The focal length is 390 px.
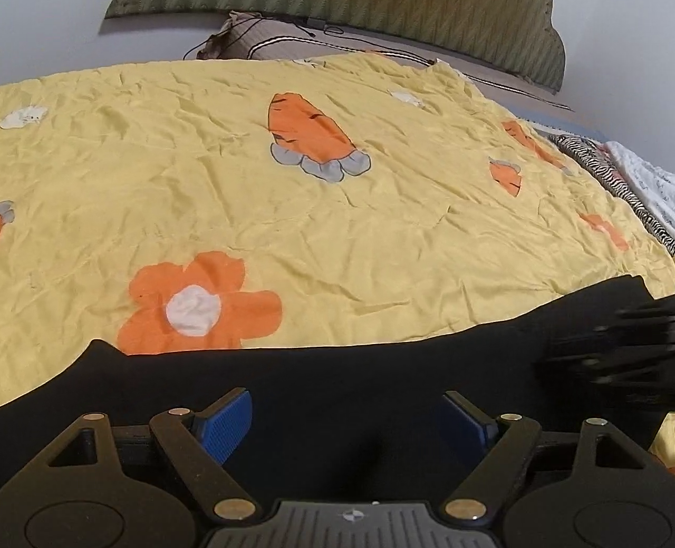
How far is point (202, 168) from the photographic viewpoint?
318 millimetres

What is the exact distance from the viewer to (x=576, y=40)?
1539mm

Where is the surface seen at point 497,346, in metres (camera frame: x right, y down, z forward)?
(0.110, 0.049, 0.252)

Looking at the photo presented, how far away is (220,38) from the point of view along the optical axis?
96.2cm

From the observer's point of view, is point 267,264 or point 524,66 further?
point 524,66

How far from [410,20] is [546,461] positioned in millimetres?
1557

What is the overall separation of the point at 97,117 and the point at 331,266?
1.045 ft

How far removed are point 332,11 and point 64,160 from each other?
117.1cm

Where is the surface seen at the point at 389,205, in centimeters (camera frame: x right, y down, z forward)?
(4.6, -6.1, 34.8)

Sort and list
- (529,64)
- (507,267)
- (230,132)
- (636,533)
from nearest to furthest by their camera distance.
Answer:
(636,533)
(507,267)
(230,132)
(529,64)

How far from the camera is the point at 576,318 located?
301 millimetres

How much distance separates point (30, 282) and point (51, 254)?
1.03 inches

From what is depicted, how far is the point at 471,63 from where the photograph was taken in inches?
57.23

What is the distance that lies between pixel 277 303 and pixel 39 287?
6.15 inches

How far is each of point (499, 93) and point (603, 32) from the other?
1.098m

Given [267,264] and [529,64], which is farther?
[529,64]

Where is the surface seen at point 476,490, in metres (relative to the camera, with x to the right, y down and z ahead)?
(0.026, 0.040, 0.061)

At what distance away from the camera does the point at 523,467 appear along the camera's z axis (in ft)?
0.228

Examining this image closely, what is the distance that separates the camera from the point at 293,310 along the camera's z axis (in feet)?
0.780

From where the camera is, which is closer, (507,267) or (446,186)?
(507,267)

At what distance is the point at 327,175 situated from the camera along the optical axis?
356 mm

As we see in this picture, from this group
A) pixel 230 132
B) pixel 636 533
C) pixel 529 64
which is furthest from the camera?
pixel 529 64

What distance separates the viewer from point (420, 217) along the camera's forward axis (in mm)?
349
